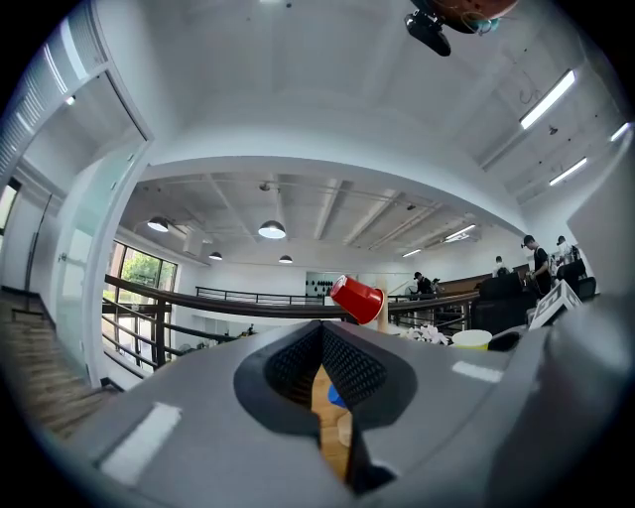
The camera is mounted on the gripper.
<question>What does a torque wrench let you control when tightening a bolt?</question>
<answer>How much torque is applied</answer>
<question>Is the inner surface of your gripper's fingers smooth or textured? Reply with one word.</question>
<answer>Textured</answer>
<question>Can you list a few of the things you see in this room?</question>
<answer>Red cup, railing, ceiling lights, people, glass door</answer>
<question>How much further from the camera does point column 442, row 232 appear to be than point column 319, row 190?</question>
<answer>about 124 centimeters</answer>
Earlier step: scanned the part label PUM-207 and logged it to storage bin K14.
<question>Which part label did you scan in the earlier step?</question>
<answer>PUM-207</answer>
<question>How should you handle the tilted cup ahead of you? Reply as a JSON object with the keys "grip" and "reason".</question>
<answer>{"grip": "gentle", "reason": "a light cup could be crushed or knocked over"}</answer>
